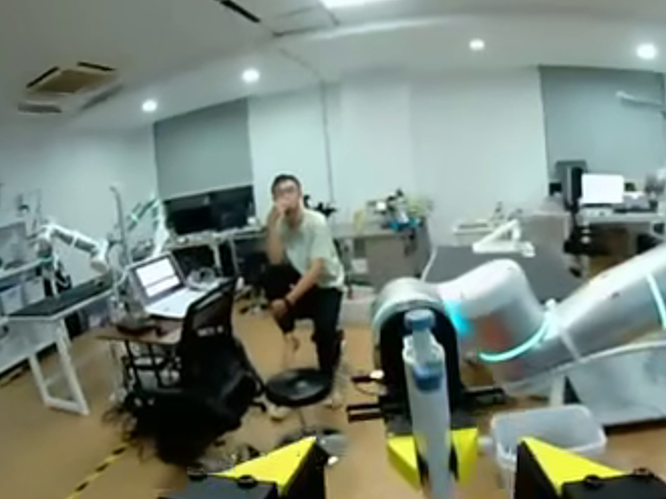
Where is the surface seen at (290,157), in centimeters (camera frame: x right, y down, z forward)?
(-56.3, -116.8, 539.3)

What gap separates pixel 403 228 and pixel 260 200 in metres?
2.508

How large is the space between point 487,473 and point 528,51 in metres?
4.144

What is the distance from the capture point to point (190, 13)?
2.653 metres

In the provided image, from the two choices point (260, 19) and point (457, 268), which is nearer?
point (457, 268)

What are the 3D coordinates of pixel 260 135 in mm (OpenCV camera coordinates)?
(-989, -1494, 5472)

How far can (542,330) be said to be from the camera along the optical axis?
1.539 feet

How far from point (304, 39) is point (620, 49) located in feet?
10.498

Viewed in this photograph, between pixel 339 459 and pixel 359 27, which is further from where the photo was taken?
pixel 359 27

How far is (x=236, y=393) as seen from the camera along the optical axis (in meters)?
1.597

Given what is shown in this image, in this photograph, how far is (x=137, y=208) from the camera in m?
3.148

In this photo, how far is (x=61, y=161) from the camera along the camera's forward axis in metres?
4.411

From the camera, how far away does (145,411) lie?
1.461 m

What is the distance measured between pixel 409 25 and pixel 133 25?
2.203m

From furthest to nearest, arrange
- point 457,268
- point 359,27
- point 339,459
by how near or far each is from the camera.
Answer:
point 359,27 → point 457,268 → point 339,459

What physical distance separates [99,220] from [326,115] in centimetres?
322.6

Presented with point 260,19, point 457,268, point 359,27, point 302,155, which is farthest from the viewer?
point 302,155

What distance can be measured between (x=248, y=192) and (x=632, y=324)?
550.9 centimetres

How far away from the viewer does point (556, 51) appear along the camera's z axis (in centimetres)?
376.2

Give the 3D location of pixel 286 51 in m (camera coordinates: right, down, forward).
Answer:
(-0.495, -1.838, 3.677)

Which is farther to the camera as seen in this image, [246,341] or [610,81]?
[610,81]

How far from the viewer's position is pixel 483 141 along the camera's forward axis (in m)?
4.729

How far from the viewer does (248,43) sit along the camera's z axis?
3.540 metres
